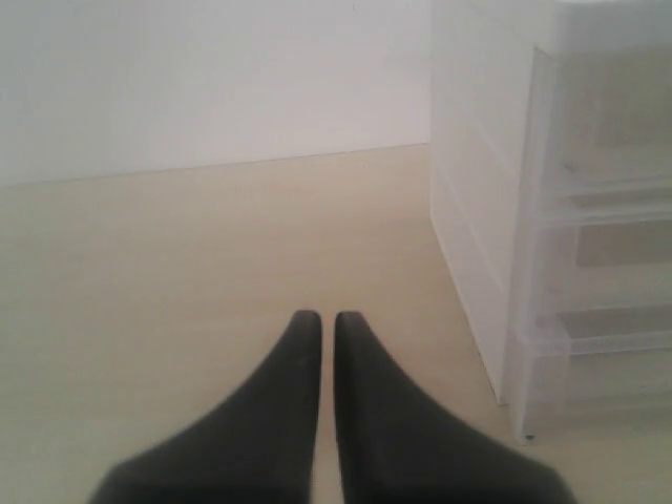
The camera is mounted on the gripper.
How much farther the spot at (109, 172) is than the spot at (580, 420) from the camera: 35.1 cm.
From the viewpoint of this photo, the spot at (69, 470) is 31.0 cm away.
The spot at (637, 427) is at a depth of 29.6 cm.
As for the spot at (385, 280) and the spot at (311, 61), the farther away is the spot at (311, 61).
